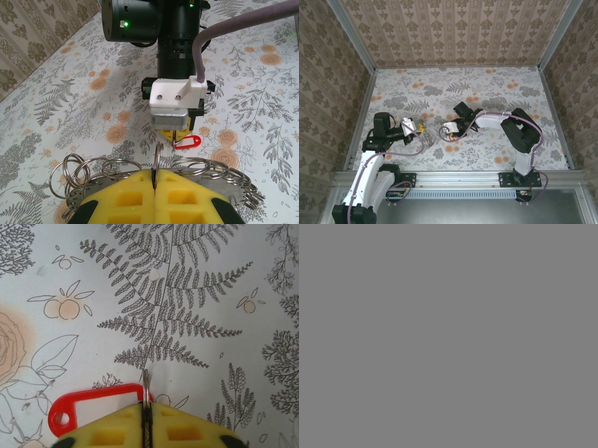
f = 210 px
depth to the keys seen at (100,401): 10.0cm
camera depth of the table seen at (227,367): 11.4cm
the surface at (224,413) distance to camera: 11.0cm
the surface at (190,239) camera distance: 12.0cm
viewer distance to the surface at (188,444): 6.1cm
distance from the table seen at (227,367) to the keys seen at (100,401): 6.9cm
